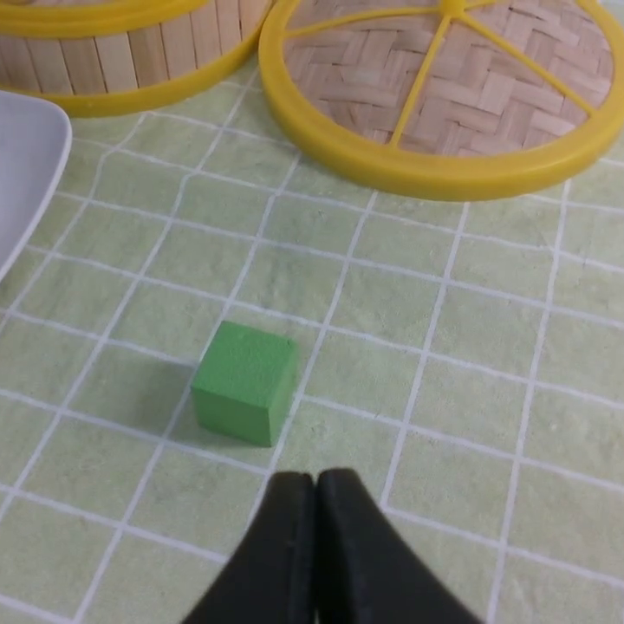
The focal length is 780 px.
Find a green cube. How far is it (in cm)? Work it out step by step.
Location: (245, 380)
Endpoints: (228, 435), (261, 331)
Apparent size = sqrt((261 - 228)^2 + (435 - 331)^2) = 109 px
True size ≈ 4.7 cm
Distance = focal length * true size / apparent size = 780 * 4.7 / 109 = 33.6 cm
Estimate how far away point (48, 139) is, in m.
0.427
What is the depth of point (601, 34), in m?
0.489
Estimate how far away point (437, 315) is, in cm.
38.2
